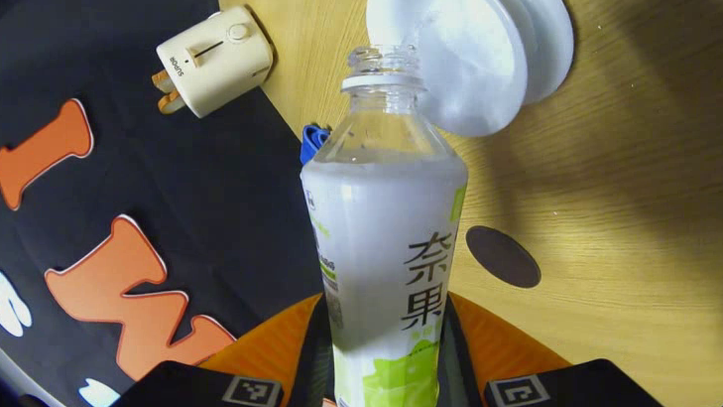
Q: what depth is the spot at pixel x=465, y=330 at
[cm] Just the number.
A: 10.8
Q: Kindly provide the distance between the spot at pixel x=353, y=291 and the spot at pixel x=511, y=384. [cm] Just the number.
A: 6.2
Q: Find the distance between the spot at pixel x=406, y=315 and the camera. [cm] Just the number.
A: 10.5
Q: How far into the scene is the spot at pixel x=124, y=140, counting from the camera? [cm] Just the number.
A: 50.2
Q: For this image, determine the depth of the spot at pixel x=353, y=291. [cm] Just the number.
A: 10.5
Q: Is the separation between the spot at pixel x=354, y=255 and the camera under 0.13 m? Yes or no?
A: Yes
